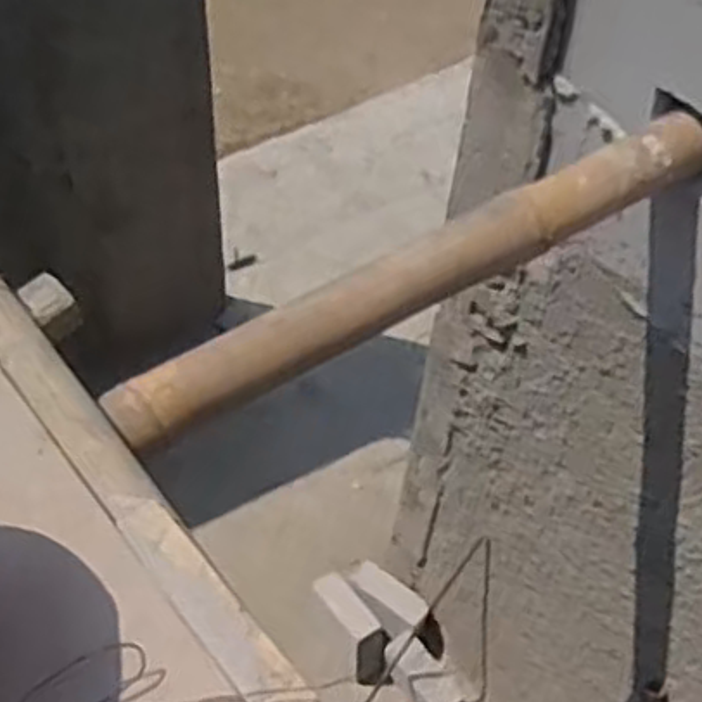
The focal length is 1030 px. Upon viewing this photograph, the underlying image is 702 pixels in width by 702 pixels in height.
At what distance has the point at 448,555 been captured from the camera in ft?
7.452

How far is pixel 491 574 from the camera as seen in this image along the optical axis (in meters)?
2.106

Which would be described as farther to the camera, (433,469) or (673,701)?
(433,469)

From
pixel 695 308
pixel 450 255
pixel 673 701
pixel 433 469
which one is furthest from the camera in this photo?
pixel 433 469

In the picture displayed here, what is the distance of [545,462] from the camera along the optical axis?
176.6cm

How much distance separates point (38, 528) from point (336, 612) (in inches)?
67.89

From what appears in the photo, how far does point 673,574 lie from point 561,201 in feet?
2.397

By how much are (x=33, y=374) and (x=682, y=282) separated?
32.31 inches

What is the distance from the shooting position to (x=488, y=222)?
1103 millimetres

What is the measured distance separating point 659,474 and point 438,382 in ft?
1.725

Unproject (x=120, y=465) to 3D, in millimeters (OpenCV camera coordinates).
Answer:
(-192, 95, 843)

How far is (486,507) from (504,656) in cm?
45.6

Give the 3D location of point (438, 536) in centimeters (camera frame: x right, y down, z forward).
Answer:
(19.3, 41.2, 227.9)

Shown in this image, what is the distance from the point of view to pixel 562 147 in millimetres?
1416

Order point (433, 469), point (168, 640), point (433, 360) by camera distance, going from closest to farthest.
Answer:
point (168, 640)
point (433, 360)
point (433, 469)

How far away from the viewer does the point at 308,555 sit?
8.935 feet

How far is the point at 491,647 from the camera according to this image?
2275 millimetres

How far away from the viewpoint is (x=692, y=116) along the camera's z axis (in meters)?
1.197

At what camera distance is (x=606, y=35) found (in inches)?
49.82

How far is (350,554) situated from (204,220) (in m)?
0.991

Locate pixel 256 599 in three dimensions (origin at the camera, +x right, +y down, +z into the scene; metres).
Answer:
(-0.243, 0.643, 2.618)

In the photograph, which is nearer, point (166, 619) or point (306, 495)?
point (166, 619)
